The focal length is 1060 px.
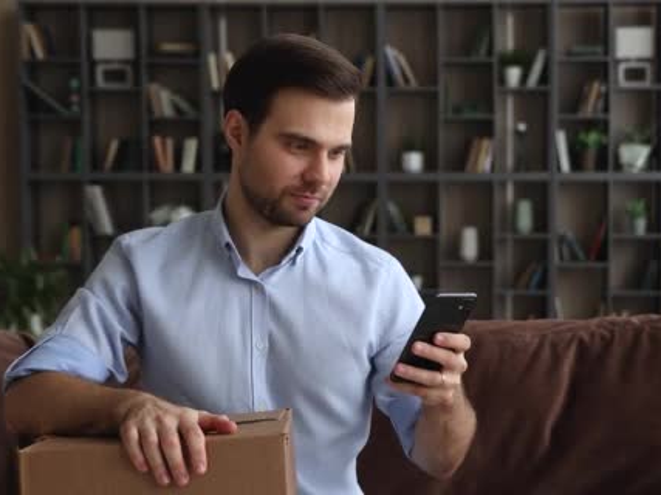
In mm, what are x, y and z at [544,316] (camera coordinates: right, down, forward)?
(1192, 385, 5940)

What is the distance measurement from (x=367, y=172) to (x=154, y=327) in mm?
4566

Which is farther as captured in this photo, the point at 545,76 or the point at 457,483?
the point at 545,76

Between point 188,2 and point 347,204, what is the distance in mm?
1428

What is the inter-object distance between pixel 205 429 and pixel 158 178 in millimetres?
4841

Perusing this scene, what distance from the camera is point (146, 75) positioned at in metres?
5.92

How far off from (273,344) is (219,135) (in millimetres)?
4452

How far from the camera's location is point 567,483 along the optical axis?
180 centimetres

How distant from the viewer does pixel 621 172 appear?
18.9 ft

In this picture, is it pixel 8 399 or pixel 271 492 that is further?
pixel 8 399

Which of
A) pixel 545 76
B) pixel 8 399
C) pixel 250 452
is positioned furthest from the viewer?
pixel 545 76

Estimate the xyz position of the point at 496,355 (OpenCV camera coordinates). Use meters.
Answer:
(0.29, 0.19, 1.86)

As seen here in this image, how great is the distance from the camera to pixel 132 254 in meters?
1.57

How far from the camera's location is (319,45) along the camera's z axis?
1537 millimetres

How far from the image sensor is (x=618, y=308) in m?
5.97

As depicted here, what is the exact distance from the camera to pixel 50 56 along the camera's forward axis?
5840mm

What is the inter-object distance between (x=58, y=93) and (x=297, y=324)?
4.85 m

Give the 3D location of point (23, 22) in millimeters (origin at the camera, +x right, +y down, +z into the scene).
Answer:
(-1666, -1224, 5778)

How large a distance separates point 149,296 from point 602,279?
15.9 ft

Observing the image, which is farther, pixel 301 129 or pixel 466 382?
pixel 466 382

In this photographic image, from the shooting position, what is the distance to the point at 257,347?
1.56 meters

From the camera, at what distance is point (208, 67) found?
583 cm

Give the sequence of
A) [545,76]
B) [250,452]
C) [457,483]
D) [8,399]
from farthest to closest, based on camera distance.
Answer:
[545,76] > [457,483] > [8,399] > [250,452]
